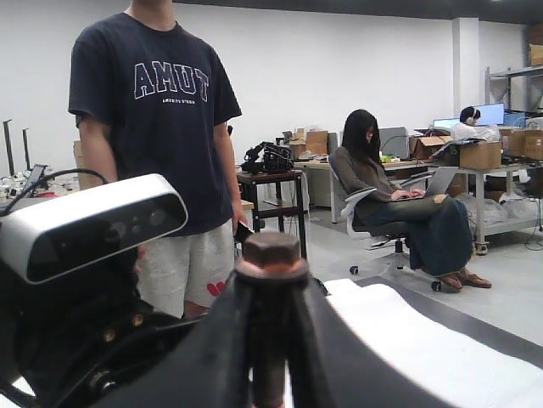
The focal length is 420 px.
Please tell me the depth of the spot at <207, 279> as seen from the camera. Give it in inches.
52.9 in

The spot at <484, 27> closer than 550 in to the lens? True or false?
True

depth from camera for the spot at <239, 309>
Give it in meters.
0.092 m

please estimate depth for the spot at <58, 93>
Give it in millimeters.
4290 mm

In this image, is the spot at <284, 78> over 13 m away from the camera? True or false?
False

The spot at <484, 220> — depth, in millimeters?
3455 mm

